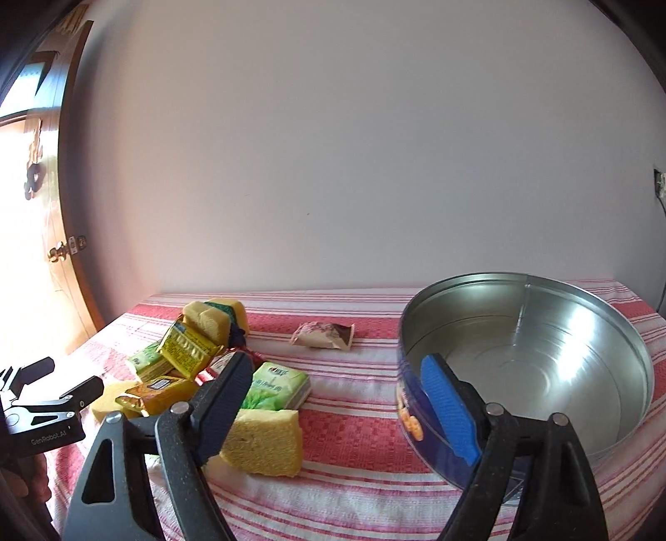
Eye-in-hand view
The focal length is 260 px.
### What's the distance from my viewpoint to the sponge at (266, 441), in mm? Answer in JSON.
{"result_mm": 137}

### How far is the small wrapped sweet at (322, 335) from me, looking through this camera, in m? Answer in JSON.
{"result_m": 0.288}

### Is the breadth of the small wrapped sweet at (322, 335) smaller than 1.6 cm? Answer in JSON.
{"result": false}

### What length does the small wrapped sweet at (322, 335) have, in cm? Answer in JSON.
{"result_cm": 7.0}

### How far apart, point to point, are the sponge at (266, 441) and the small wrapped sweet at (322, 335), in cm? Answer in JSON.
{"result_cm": 15.9}

